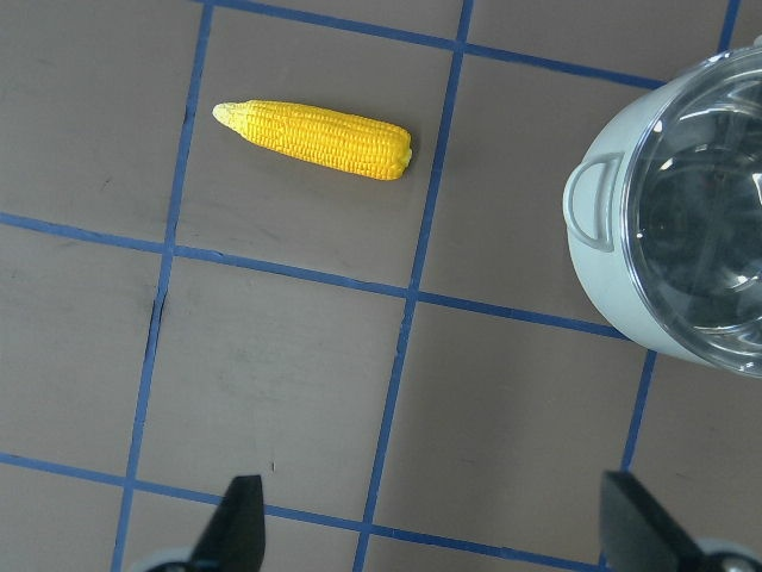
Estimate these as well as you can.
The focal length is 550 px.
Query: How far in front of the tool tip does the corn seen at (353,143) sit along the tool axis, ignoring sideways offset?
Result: About 0.337 meters.
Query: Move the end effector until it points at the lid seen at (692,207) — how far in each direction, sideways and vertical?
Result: 0.261 meters right / 0.093 meters up.
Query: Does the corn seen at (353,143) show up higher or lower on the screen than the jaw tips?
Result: Higher.
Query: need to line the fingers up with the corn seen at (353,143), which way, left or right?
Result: Left.
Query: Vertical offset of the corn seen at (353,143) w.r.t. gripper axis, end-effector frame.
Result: 0.149 meters up.
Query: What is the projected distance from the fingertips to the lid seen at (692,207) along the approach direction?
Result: About 0.339 meters.
